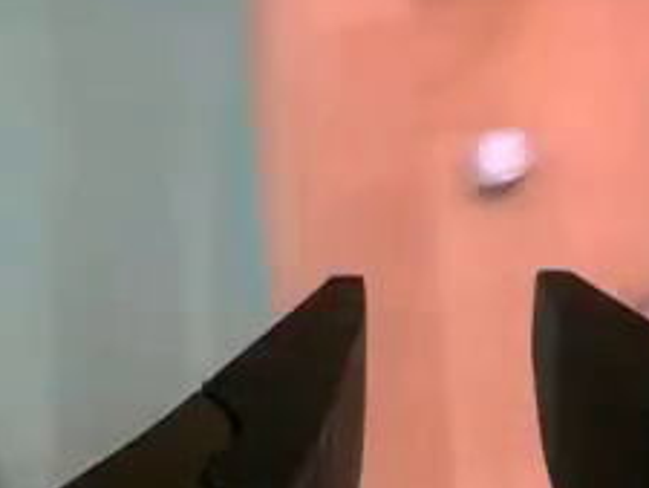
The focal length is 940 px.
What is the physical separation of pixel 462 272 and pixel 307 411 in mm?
275

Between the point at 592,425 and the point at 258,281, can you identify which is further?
the point at 258,281

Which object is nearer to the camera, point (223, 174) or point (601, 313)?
point (601, 313)

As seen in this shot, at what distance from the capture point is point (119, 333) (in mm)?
350

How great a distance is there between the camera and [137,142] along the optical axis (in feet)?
1.176

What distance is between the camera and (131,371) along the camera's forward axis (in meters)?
0.348

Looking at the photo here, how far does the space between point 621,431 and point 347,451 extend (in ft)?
0.079

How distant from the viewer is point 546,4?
1.158 feet

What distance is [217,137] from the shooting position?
1.170ft

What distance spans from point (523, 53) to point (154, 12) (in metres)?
0.145

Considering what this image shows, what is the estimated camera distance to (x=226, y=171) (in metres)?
0.354

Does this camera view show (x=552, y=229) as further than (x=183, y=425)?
Yes

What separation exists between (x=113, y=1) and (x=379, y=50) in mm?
107

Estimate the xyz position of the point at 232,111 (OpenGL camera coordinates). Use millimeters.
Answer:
(-35, 51, -357)

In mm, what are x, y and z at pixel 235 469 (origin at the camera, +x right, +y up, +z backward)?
(-6, -15, -64)

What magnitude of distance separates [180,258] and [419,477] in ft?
0.383

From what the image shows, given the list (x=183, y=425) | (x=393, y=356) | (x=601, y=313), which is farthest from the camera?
(x=393, y=356)

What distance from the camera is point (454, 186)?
0.347 m

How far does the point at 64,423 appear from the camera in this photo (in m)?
0.347

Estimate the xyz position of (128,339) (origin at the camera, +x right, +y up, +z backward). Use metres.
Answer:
(-0.071, -0.034, -0.349)

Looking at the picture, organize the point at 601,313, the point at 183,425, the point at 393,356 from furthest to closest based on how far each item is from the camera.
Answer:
the point at 393,356
the point at 601,313
the point at 183,425

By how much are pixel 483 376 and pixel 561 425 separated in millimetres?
243

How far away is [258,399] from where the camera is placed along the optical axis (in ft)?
0.243
